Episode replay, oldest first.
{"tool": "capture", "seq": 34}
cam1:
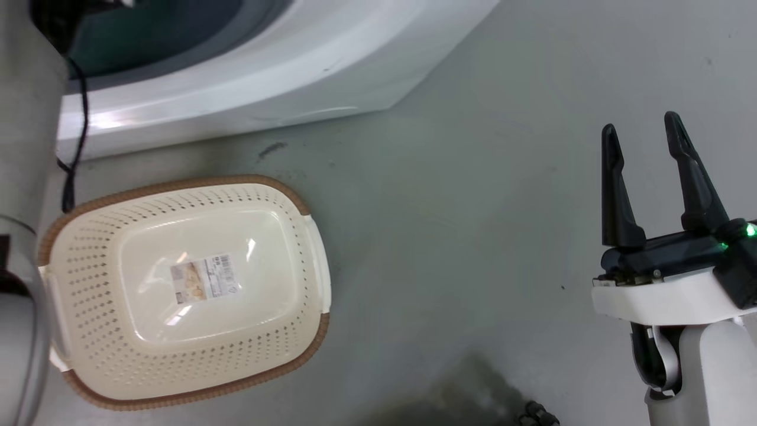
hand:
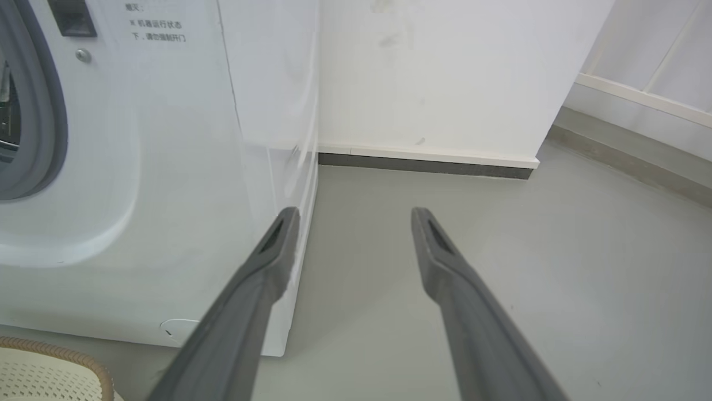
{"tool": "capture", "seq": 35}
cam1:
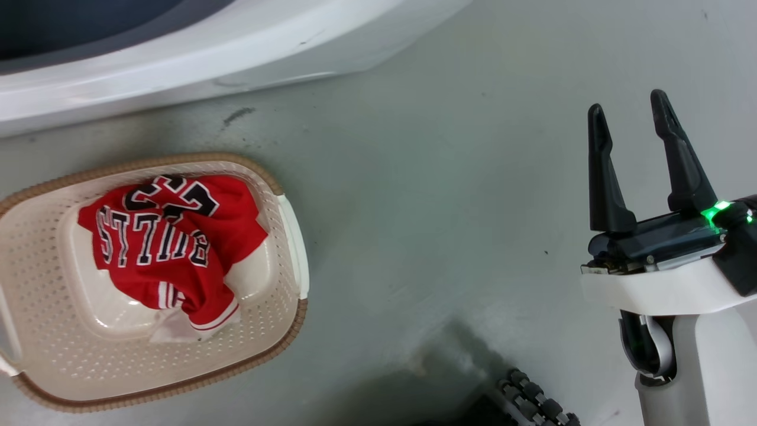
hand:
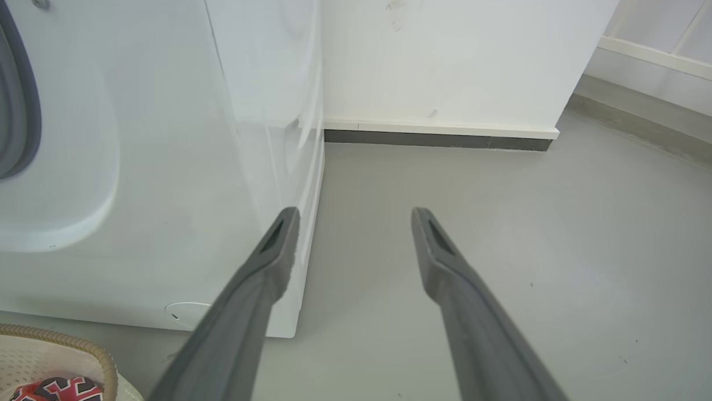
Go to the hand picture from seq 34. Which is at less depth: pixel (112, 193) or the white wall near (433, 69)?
pixel (112, 193)
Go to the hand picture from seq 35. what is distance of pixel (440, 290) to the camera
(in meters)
0.085
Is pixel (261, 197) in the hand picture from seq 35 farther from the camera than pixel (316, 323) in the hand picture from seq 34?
no
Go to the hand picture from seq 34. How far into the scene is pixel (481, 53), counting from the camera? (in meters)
0.690
